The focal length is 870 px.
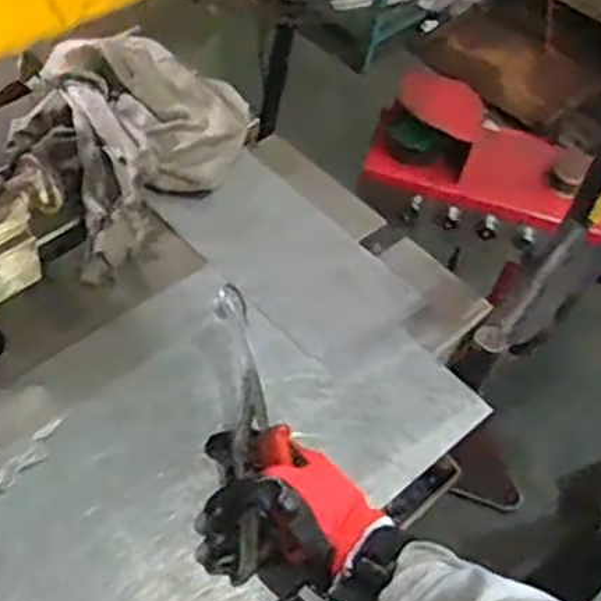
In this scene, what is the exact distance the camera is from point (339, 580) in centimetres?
55.1

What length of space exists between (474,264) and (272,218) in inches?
23.23

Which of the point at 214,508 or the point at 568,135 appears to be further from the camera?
the point at 568,135

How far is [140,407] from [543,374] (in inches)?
61.82

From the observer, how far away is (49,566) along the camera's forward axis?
60.4 centimetres

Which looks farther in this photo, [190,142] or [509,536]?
[509,536]

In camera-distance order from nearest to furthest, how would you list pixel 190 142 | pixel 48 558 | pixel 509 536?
pixel 48 558 < pixel 190 142 < pixel 509 536

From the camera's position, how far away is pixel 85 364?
0.71m

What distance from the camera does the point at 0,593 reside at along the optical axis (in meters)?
0.59

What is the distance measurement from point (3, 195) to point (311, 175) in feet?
1.20

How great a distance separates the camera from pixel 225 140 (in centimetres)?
84.3

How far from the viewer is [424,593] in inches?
20.23

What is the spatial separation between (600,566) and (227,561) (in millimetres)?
1454

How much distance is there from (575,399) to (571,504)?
33.8 centimetres

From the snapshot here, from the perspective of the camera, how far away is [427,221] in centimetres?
131.0

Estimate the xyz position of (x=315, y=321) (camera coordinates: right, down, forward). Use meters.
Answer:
(0.013, 0.018, 0.763)

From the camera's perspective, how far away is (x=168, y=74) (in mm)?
869

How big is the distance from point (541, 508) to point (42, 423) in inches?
56.59

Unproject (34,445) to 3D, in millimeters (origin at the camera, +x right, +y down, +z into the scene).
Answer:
(-200, 109, 645)

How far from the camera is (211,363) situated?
714 millimetres

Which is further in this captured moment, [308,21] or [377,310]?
[308,21]

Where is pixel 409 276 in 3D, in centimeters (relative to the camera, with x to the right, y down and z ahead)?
(10.2, -2.3, 82.8)

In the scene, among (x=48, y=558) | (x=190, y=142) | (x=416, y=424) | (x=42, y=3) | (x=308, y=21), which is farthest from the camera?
(x=308, y=21)
